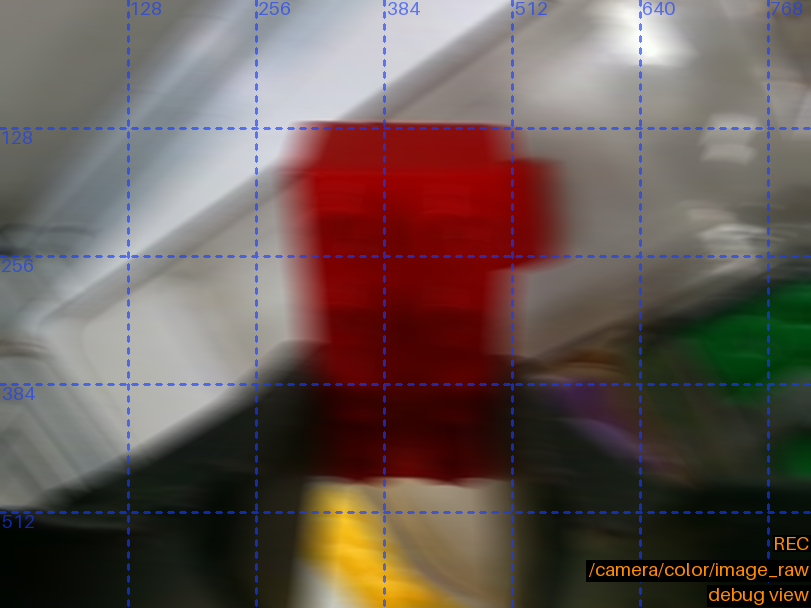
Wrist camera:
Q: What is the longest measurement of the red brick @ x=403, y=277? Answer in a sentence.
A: Judging from the image, the red brick @ x=403, y=277 is about 6.4 centimetres long.
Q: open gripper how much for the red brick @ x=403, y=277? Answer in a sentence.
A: Measured across, the red brick @ x=403, y=277 comes to 3.2 centimetres.
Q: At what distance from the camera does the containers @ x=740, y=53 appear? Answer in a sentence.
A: The depth of the containers @ x=740, y=53 is 20.5 centimetres.
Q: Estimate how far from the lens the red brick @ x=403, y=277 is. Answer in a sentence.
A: The camera is separated from the red brick @ x=403, y=277 by 11.7 centimetres.
